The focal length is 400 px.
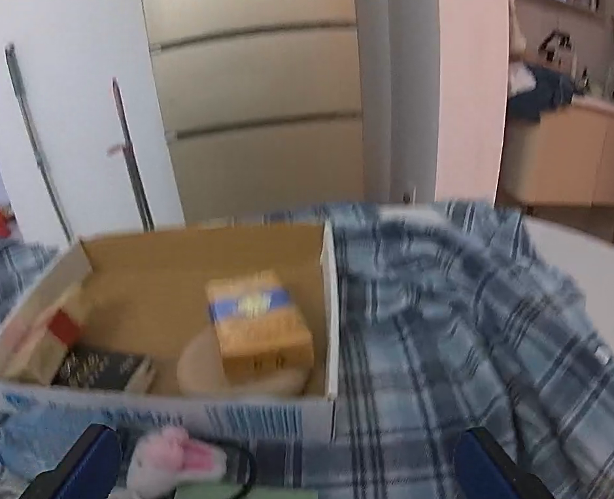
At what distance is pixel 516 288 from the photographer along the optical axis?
0.788ft

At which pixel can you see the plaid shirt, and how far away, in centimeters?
[450,373], 23.3 centimeters

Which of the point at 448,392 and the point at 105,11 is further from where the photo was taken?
the point at 105,11

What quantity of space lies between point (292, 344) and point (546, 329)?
156 millimetres

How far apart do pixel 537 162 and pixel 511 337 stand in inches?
48.31

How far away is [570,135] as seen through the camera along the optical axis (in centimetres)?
113.7

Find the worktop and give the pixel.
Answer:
[606, 268]

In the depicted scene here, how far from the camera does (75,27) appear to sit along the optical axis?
118.1 centimetres

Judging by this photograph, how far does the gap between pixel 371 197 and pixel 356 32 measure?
2.880 feet

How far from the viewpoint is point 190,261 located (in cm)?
35.0

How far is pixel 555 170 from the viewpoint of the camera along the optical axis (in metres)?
1.217

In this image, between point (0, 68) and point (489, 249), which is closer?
point (489, 249)

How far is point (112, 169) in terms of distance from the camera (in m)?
1.489

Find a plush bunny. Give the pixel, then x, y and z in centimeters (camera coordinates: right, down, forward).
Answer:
[174, 458], at (-6.2, 9.6, 16.2)

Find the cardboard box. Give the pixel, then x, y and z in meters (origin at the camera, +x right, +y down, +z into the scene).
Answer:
(169,410), at (-0.071, 0.081, 0.185)

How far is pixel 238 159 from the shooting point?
1039 millimetres

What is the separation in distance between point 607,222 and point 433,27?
56.99 inches

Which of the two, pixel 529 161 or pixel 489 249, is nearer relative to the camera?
pixel 489 249

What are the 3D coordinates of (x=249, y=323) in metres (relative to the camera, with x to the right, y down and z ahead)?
(-0.033, 0.043, 0.229)

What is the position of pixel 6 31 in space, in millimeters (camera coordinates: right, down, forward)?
(-1167, -954, 1106)

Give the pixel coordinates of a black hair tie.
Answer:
[214,488]

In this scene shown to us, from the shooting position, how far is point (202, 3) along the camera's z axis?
2.727 feet
